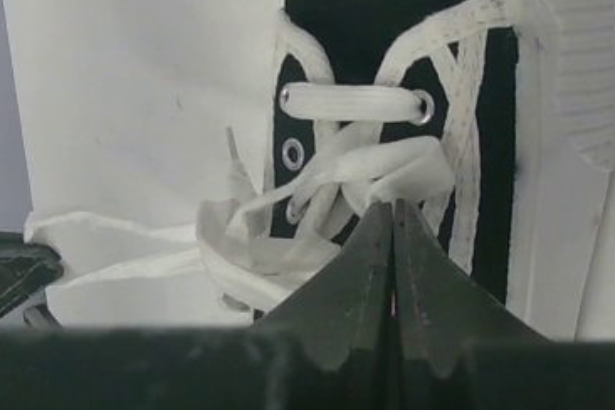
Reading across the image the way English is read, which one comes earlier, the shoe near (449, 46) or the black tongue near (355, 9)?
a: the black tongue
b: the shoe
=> a
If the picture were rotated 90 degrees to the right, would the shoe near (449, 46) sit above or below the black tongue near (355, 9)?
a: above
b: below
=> b
